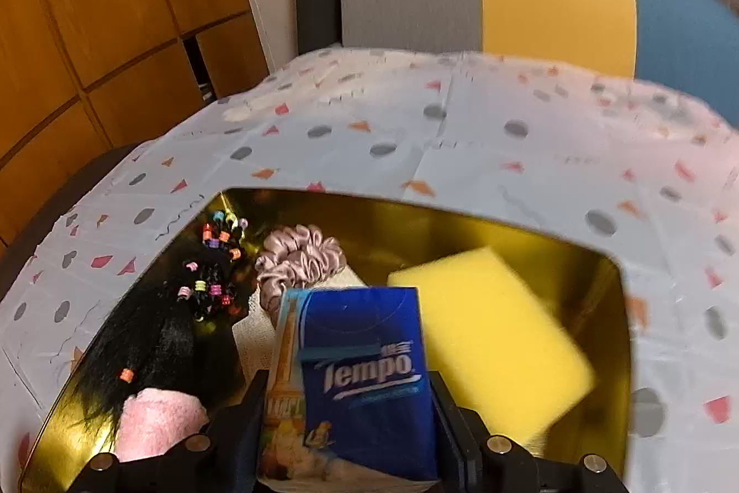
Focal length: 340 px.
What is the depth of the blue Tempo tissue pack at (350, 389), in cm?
10.8
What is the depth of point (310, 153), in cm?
35.8
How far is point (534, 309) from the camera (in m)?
0.15
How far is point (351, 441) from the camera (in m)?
0.09
